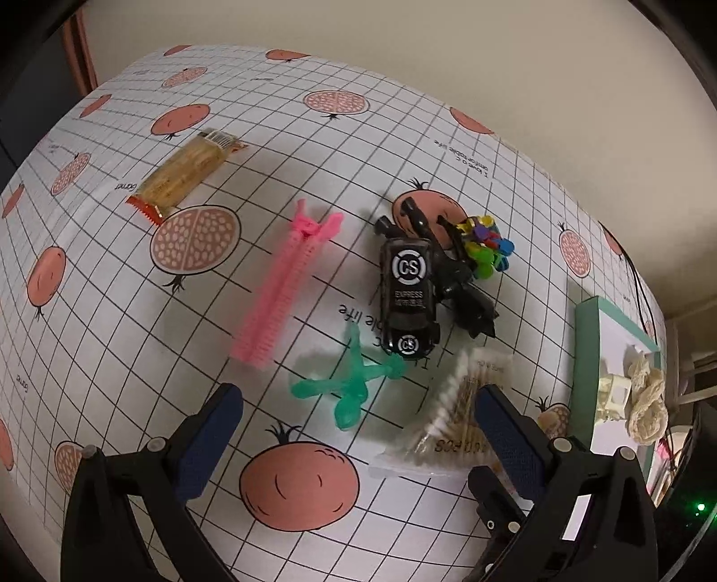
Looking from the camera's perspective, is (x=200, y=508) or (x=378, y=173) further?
(x=378, y=173)

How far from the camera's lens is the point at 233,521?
116 mm

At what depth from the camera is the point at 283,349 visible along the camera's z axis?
0.16 meters

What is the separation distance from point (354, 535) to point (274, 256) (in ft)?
0.61

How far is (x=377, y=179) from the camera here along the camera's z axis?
21.0 cm

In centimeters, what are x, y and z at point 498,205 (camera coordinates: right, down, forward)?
(13.9, -10.1, 23.3)

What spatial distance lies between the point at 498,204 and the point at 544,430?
213mm

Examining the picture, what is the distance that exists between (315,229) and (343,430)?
11.9 centimetres

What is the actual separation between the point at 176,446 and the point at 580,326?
30.7 cm

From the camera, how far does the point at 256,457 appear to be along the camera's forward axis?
0.438 feet

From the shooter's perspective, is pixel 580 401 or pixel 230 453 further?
pixel 580 401

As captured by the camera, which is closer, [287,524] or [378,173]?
[287,524]

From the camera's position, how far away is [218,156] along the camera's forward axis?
17.1 centimetres

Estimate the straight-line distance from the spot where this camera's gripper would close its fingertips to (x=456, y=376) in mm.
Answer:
51

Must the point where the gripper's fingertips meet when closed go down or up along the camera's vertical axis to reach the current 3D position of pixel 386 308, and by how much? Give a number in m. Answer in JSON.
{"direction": "up", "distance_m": 0.034}

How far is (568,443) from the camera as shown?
60 millimetres

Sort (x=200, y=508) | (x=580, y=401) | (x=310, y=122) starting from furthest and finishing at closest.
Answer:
(x=310, y=122) → (x=580, y=401) → (x=200, y=508)

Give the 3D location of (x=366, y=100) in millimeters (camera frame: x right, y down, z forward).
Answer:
(10, -238, 250)

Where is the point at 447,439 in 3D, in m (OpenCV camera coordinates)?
(0.047, 0.068, 0.126)

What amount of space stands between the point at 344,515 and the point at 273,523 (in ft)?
0.14

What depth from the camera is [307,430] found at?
0.14 meters

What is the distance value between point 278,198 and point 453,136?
0.706 ft

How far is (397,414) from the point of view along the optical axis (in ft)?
0.51

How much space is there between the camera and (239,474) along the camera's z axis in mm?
128

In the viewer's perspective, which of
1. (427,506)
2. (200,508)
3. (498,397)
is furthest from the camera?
(427,506)

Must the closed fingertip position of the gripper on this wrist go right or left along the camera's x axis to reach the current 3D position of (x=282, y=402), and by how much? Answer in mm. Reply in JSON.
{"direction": "left", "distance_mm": 42}

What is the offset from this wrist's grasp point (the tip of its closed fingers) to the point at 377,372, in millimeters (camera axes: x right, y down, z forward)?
(11, 1, 18)
